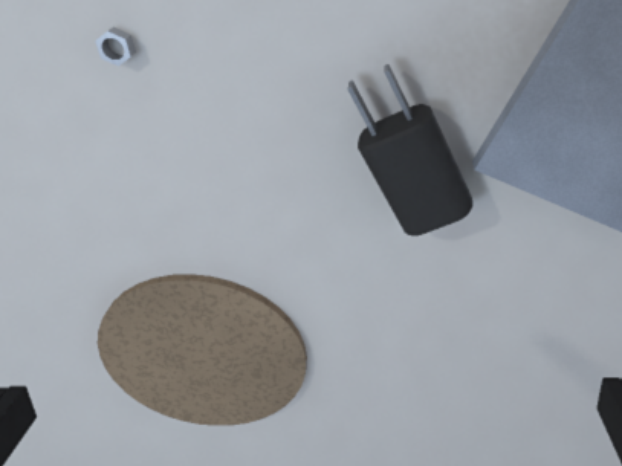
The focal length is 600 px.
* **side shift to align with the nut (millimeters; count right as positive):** -77
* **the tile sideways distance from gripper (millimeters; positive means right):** 87
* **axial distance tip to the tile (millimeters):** 123
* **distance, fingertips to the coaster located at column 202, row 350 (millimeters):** 191
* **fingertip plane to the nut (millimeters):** 128
